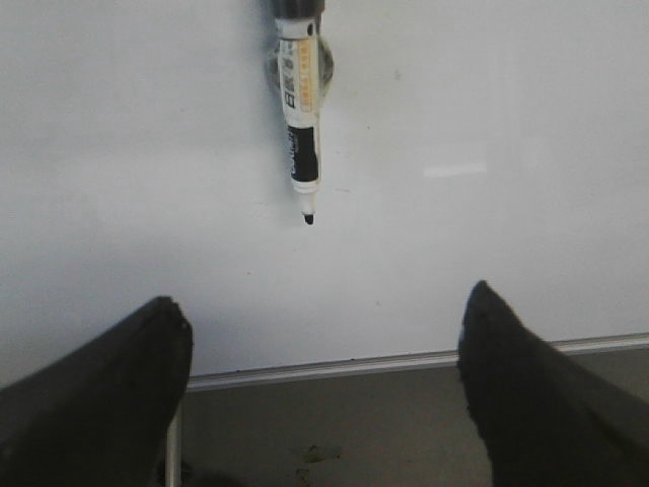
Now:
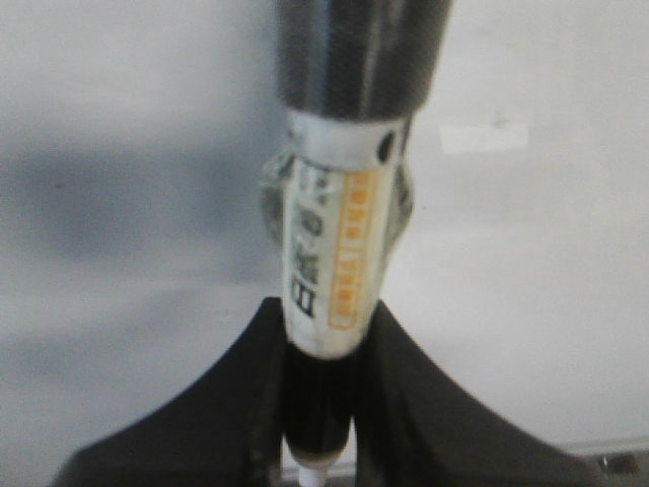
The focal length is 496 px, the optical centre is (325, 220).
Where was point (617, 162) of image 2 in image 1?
[458, 98]
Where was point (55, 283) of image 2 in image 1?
[165, 172]
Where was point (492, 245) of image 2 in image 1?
[404, 150]
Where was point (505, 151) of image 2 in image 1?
[400, 91]
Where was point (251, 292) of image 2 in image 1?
[272, 182]
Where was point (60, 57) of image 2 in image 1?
[194, 39]
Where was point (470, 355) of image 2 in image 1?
[404, 239]
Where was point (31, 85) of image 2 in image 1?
[179, 53]
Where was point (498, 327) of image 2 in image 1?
[418, 214]
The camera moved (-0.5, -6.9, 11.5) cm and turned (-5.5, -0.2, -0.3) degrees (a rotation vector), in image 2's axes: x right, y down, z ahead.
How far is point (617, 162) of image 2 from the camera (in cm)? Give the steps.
Same point in image 1: (458, 98)
Lens distortion: small
Corrected for the turn = (458, 98) rotated by (5.5, 0.2, 0.3) degrees = (465, 47)
Shift in x = 465 − 617 = -152 px
Pixels from centre = 465 − 325 = 140 px
Depth = (focal length × move right − pixels from centre × move ahead) / shift = (496 × (-0.5) − 140 × 11.5) / (-152) = (-248 − 1610) / (-152) = -1858 / (-152) = 12.2 cm
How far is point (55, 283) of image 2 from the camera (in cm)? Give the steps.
Same point in image 1: (165, 172)
Lens distortion: small
Corrected for the turn = (165, 172) rotated by (5.5, 0.2, 0.3) degrees = (165, 123)
Shift in y = 123 − 283 = -160 px
Pixels from centre = 123 − 220 = -97 px
Depth = (focal length × move down − pixels from centre × move ahead) / shift = (496 × (-6.9) − (-97) × 11.5) / (-160) = (-3422.4 − (-1115.5)) / (-160) = -2306.9 / (-160) = 14.4 cm
